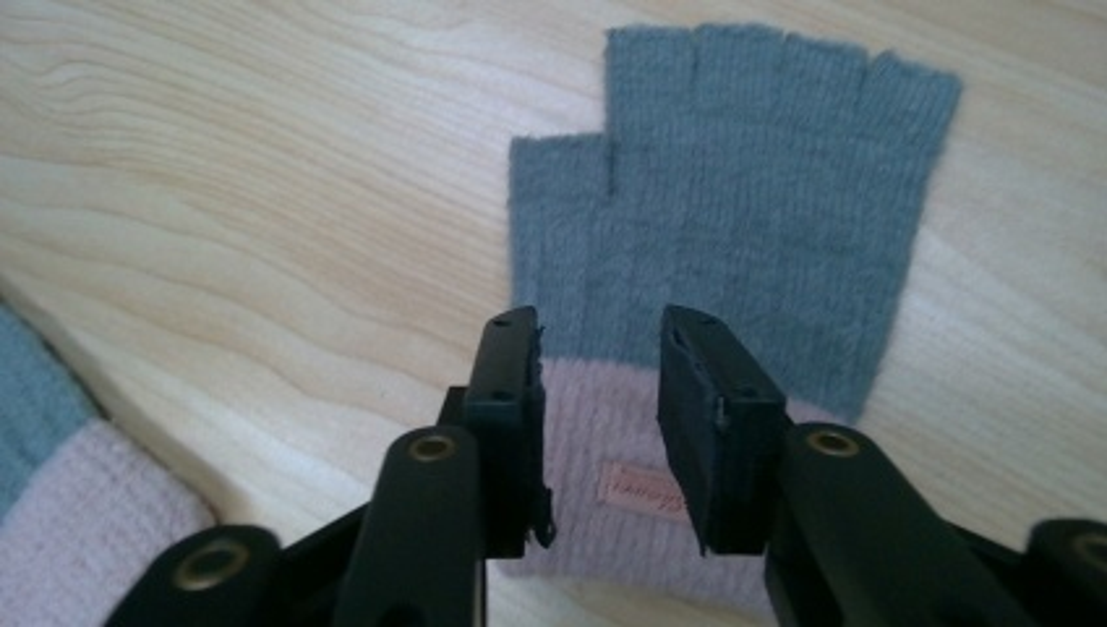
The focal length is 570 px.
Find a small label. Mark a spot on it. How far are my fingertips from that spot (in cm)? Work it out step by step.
Where the fingertips would meet: at (597, 357), depth ≈ 11.2 cm
Small label: at (640, 489), depth ≈ 14.9 cm
Ahead = object depth − fingertip depth = 14.9 − 11.2 = 3.7 cm
Right of the fingertips ≈ 1.5 cm
Down from the fingertips ≈ 3.8 cm
Total distance = √(ahead² + right² + down²) = √(3.7² + 1.5² + 3.8²) = 5.5 cm
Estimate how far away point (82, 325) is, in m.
0.185
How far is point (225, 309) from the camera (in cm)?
17.8
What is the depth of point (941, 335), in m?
0.145
